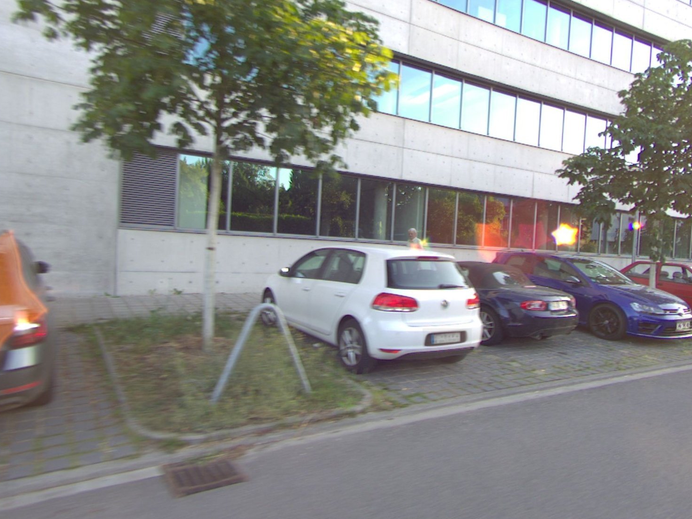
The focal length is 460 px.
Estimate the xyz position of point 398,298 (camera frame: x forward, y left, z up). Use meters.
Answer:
(5.22, -0.58, -0.42)

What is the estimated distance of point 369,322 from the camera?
5201mm

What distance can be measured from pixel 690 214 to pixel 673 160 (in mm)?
1173

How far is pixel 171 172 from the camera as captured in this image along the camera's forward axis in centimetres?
1053

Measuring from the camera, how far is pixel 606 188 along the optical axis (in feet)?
35.1

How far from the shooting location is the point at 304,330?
6571 millimetres

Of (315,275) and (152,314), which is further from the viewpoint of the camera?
(152,314)

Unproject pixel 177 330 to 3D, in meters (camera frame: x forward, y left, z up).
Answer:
(6.60, 2.44, -0.98)

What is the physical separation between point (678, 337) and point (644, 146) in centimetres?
369

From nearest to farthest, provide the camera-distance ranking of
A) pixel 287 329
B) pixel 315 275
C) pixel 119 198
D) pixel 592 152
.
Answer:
pixel 315 275
pixel 287 329
pixel 119 198
pixel 592 152

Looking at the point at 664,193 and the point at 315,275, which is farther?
the point at 664,193

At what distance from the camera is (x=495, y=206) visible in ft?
155

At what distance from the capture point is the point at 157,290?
10.2m

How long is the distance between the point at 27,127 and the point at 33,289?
6.49 m

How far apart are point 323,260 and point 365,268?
94 centimetres

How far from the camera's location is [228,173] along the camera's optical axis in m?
11.2

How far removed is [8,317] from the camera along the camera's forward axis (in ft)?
10.5

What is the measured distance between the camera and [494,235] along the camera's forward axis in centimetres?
4339

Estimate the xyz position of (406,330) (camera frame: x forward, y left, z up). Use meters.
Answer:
(5.08, -0.66, -0.75)

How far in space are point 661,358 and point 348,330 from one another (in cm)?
507

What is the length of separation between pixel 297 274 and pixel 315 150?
2.54 meters

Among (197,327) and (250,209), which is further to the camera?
(250,209)

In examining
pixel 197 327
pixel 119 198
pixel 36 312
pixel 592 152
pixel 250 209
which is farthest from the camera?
pixel 250 209
